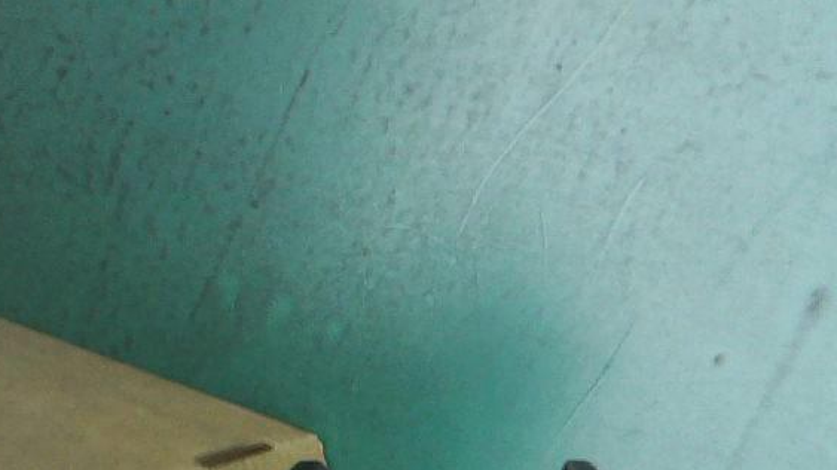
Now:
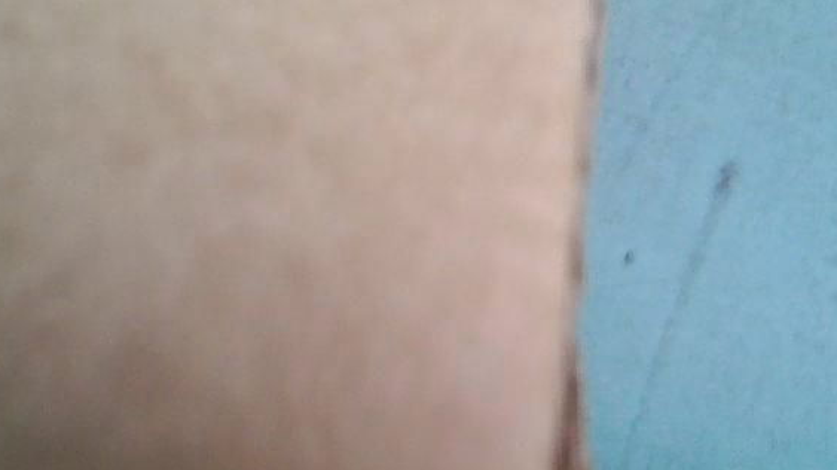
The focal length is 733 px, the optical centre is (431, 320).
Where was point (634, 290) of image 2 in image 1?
[722, 389]
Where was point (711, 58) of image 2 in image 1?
[812, 196]
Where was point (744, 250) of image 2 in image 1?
[828, 367]
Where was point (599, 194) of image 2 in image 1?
[699, 301]
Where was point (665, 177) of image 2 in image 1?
[760, 294]
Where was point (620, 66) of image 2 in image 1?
[728, 195]
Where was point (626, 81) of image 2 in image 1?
[733, 208]
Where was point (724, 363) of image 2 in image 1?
[801, 467]
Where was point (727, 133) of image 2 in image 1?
[821, 261]
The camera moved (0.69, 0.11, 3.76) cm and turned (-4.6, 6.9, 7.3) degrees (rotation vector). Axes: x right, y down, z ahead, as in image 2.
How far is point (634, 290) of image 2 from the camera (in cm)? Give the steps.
Match in image 1: (722, 389)
Lens distortion: small
With the camera's turn undone = (722, 389) rotated by (4.6, -6.9, -7.3) degrees = (626, 298)
Parallax in x = 626 − 634 = -8 px, too small to triangulate
Estimated depth ≈ 22.0 cm
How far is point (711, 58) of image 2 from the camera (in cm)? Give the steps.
Match in image 1: (812, 196)
Lens distortion: small
With the camera's turn undone = (812, 196) rotated by (4.6, -6.9, -7.3) degrees = (691, 102)
Parallax in y = 102 − 58 = 44 px
Pixels from centre = 102 − 320 = -218 px
Depth = (focal length × move down − pixels from centre × move ahead) ÷ parallax = (733 × 0.11 − (-218) × 3.76) ÷ 44 = (80.63 − (-819.68)) ÷ 44 = 900.31 ÷ 44 = 20.5 cm
